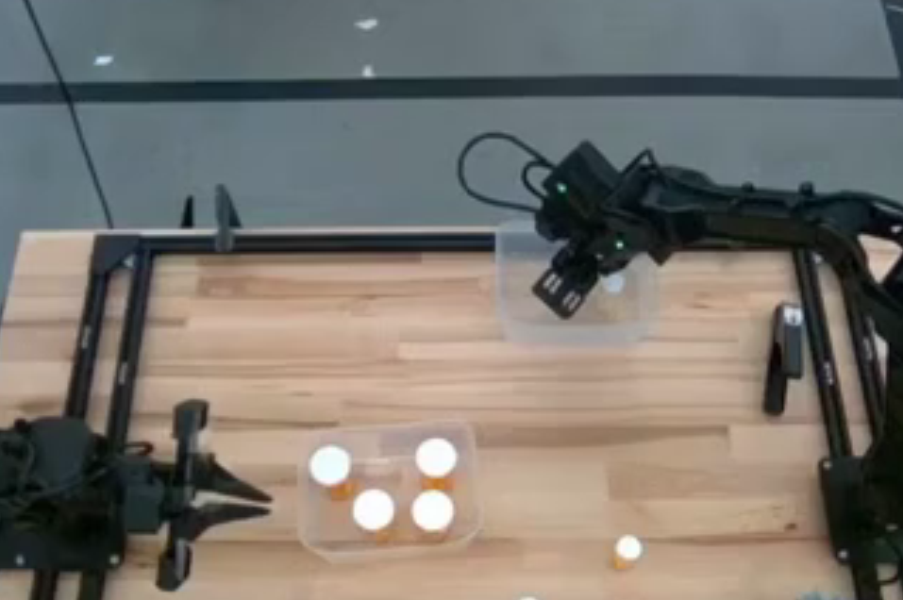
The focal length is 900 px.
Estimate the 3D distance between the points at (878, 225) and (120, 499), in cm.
72.6
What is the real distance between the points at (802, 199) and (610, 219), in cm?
19.3
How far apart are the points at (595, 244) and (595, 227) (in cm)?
1.9
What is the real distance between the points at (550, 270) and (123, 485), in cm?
51.1
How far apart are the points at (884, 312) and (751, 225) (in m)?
0.138
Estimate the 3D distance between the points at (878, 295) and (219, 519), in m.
0.624
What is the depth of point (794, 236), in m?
0.781
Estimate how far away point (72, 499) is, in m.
0.855
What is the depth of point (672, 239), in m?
0.880
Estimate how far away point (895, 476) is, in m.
0.908
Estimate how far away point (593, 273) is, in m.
1.056
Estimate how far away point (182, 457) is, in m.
0.862
